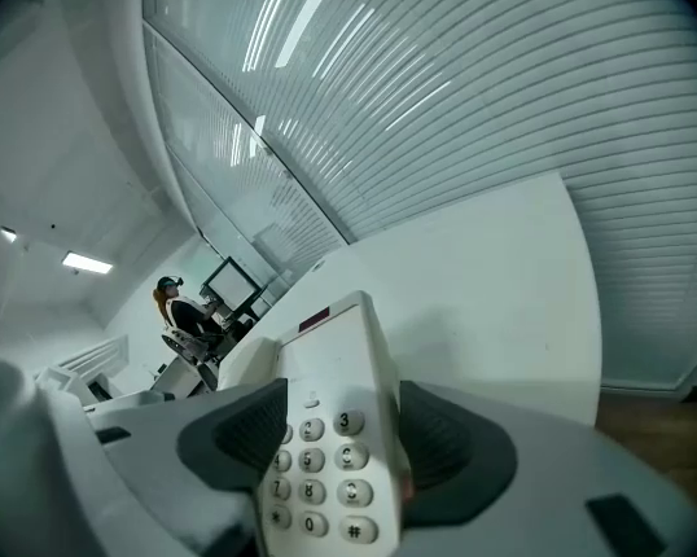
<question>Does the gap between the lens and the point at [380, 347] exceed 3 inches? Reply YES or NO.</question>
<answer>YES</answer>
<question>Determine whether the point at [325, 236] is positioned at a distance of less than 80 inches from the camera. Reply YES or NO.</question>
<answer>YES</answer>
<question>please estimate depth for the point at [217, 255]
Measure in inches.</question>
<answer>Roughly 155.9 inches.</answer>
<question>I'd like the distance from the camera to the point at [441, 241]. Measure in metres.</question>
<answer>0.305 metres from the camera.</answer>
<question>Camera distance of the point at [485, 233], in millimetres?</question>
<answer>238 millimetres.</answer>
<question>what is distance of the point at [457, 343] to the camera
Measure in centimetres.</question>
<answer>The point at [457, 343] sits about 15.2 centimetres away.</answer>
